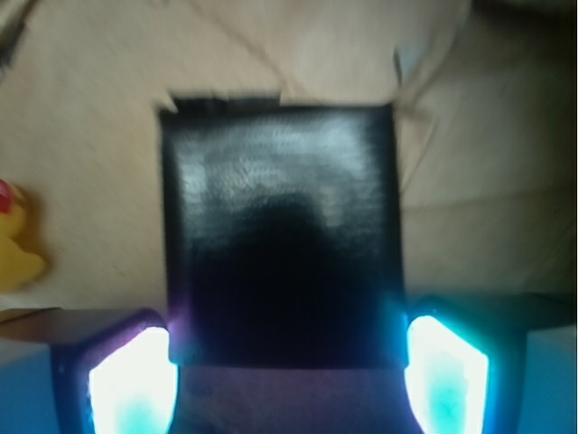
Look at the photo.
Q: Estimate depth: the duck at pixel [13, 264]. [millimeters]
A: 75 millimeters
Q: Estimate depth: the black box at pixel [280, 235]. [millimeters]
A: 76 millimeters
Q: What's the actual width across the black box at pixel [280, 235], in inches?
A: 2.4 inches
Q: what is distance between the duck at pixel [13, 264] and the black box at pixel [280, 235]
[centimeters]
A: 7.3 centimeters
